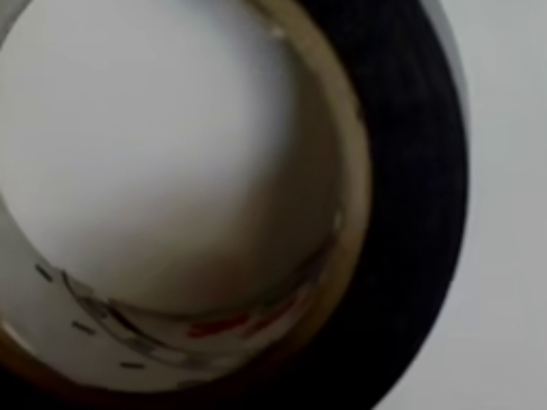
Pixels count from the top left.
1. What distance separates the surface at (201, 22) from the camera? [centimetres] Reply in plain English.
Estimated at 13.5 cm.
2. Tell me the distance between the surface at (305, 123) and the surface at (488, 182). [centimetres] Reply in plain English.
That's roughly 4.8 cm.
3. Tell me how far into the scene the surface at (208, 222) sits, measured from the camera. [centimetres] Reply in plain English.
It's roughly 13.8 cm from the lens.
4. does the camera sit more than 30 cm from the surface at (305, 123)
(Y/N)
N
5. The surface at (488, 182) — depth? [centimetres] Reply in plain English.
The camera is 12.7 cm from the surface at (488, 182).
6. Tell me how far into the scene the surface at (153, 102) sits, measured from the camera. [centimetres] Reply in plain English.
13.9 cm from the camera.
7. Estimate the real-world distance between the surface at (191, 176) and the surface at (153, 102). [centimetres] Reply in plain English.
That's roughly 1.9 cm.
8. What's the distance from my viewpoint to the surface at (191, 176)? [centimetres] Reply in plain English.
About 13.8 cm.
